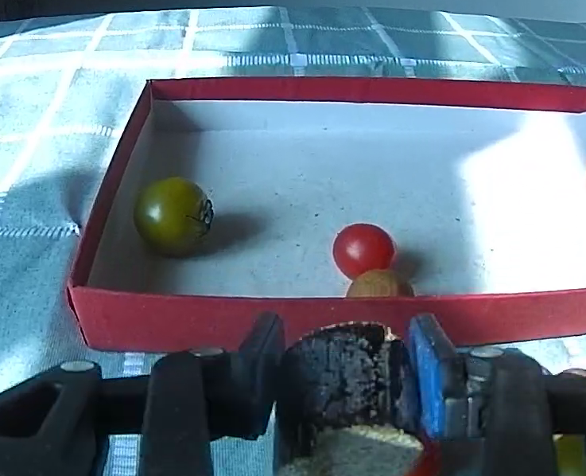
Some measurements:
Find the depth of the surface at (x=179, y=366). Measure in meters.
0.100m
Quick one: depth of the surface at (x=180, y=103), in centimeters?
35.4cm
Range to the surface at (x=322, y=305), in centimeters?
20.6cm
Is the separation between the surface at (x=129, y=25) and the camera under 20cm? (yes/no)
no
